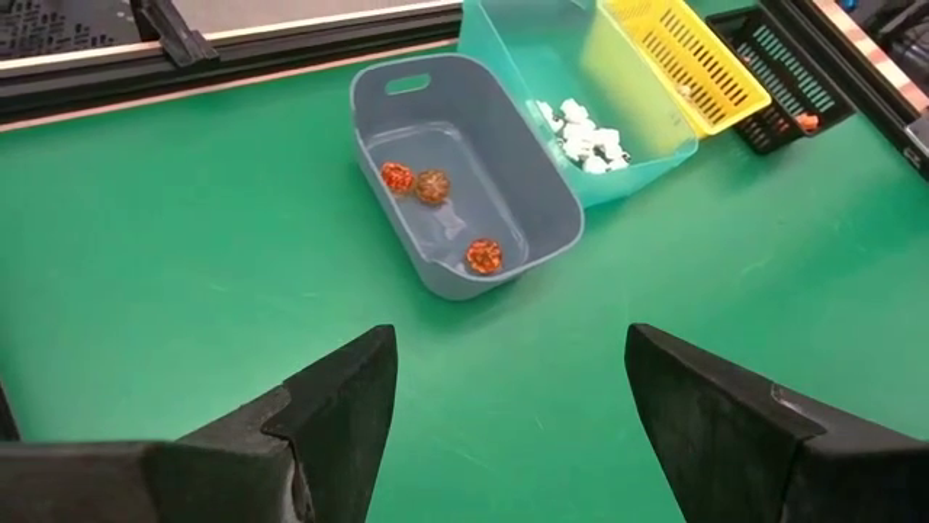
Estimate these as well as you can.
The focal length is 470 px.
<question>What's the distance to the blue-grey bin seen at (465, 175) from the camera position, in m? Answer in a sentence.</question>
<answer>The blue-grey bin seen at (465, 175) is at a depth of 0.348 m.</answer>
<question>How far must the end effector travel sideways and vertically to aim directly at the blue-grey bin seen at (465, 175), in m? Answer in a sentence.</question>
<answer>Pointing the fingers straight at the blue-grey bin seen at (465, 175) calls for a shift of 0.014 m left and 0.000 m up.</answer>
